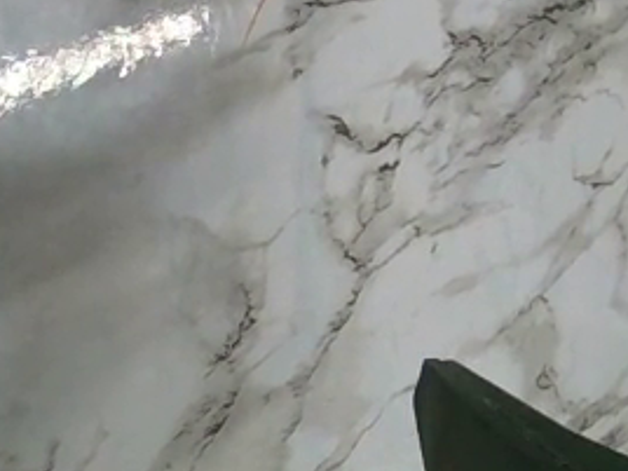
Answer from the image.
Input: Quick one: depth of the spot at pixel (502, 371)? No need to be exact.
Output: Somewhere near 12 inches.
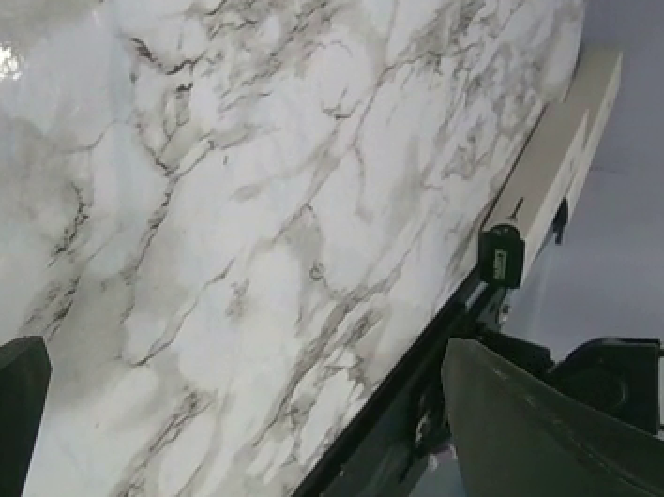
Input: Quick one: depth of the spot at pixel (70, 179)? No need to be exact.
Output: Somewhere near 7 inches.
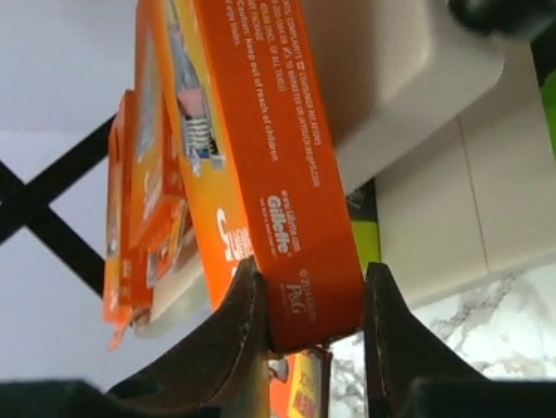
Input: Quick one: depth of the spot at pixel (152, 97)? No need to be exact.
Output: Somewhere near 13 inches.
